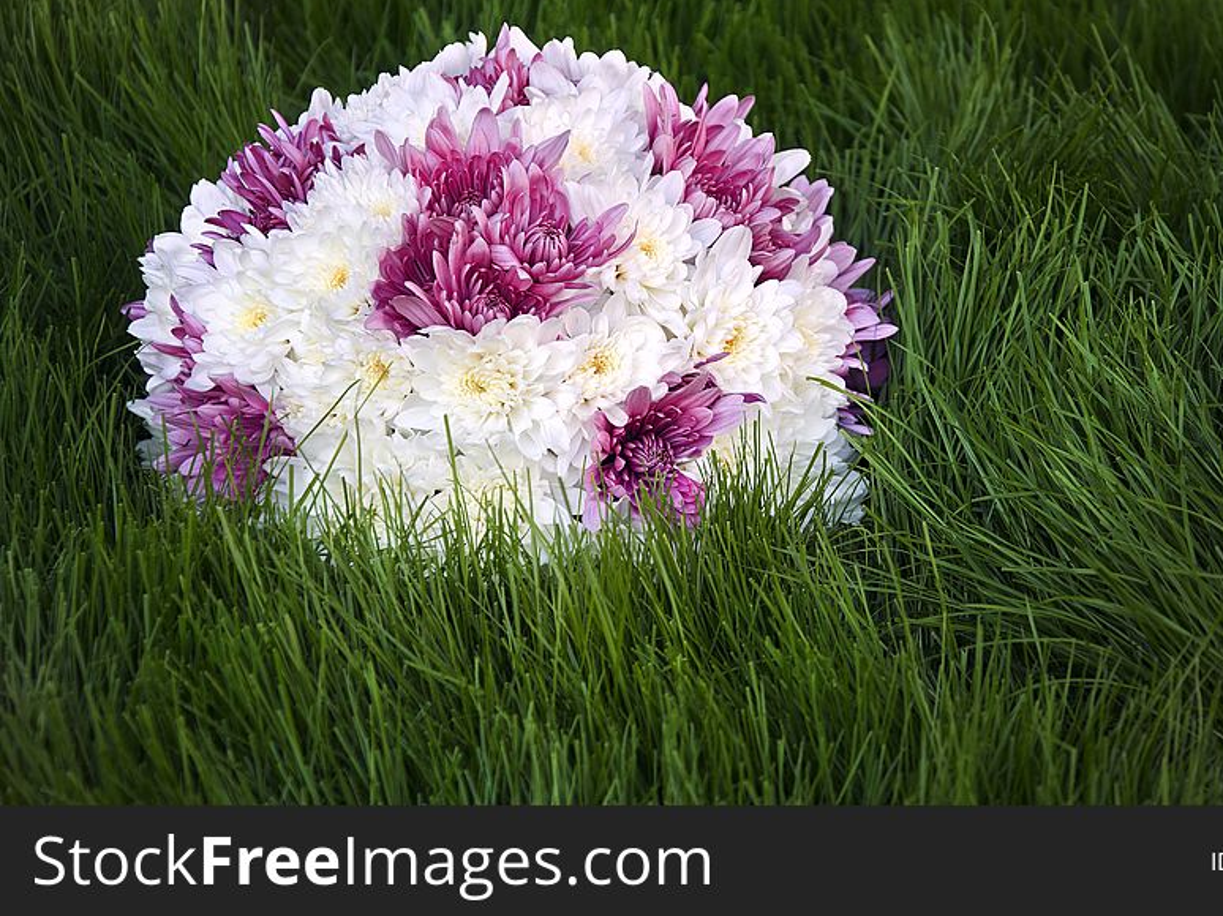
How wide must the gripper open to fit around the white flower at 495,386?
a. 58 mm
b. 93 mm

a

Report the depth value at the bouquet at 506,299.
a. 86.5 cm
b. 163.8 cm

a

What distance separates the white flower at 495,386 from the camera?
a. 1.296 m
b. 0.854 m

b

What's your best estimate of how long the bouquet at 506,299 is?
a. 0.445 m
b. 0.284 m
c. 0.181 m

b

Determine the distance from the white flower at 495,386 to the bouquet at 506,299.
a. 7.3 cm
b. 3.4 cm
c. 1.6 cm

b

